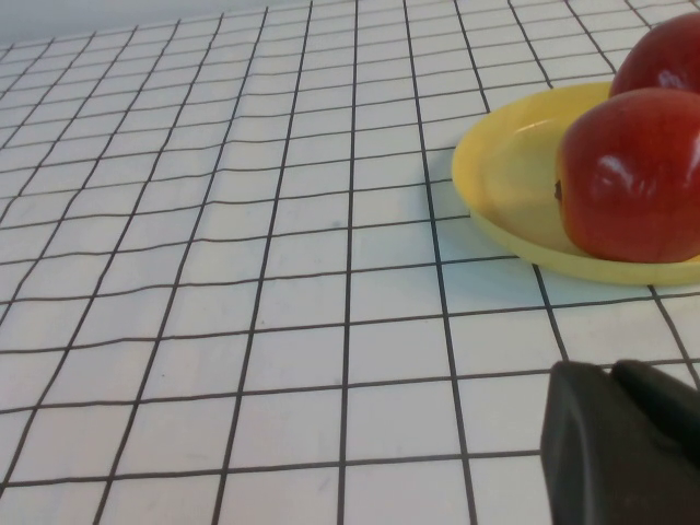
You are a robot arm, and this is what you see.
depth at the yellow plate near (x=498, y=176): 16 inches
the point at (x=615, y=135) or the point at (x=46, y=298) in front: the point at (x=615, y=135)
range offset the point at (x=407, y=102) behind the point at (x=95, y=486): 9 inches
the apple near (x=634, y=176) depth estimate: 11 inches
